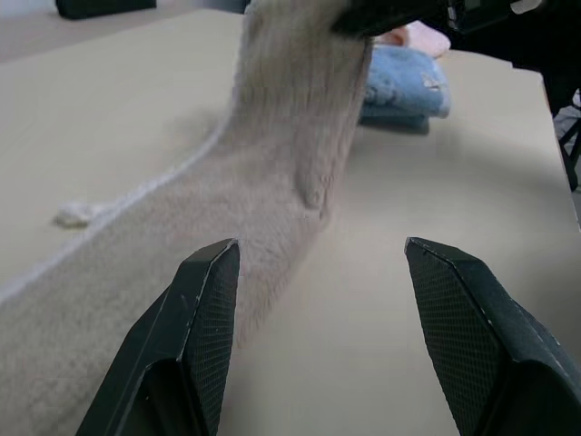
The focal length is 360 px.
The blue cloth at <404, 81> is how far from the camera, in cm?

32.8 cm

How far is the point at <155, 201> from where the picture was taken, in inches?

8.4 in

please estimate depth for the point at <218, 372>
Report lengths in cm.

7.4 cm

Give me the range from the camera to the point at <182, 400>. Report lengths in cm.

6.1 cm

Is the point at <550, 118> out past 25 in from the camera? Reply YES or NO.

NO

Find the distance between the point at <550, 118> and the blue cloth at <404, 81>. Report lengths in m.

0.181 m

